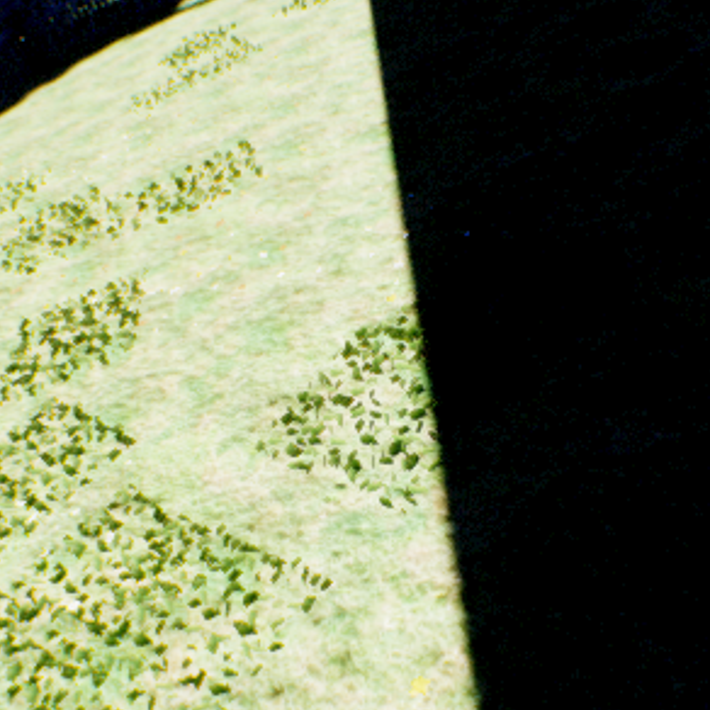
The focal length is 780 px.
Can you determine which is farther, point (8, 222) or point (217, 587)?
point (8, 222)

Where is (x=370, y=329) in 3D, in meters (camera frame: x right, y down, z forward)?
(0.13, -0.17, 6.27)

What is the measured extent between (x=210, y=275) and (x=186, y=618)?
4.28m

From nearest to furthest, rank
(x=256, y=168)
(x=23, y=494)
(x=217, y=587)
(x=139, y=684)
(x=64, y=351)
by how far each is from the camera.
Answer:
(x=139, y=684), (x=217, y=587), (x=23, y=494), (x=64, y=351), (x=256, y=168)

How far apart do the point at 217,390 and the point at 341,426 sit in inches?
57.2

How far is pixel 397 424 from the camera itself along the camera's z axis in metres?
5.32

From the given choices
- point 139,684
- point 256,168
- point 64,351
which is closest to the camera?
point 139,684

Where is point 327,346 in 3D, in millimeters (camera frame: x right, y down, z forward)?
(-226, -35, 6381)

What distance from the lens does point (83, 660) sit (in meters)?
4.72

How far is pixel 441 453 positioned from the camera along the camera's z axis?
494cm

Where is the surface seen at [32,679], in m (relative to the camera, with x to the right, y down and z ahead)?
(-1.99, 2.02, 4.70)

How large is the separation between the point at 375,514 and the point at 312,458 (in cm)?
81

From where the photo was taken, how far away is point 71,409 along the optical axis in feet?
23.5

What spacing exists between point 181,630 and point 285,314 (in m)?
3.17

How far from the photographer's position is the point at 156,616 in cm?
475

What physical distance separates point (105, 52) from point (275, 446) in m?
16.8

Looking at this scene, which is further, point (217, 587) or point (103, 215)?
point (103, 215)

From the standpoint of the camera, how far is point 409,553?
14.5 feet

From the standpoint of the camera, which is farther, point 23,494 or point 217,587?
point 23,494

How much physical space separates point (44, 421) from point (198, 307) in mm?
1771

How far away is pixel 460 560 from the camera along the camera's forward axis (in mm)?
4233

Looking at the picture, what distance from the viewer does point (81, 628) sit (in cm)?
494

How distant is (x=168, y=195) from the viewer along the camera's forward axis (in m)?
10.3
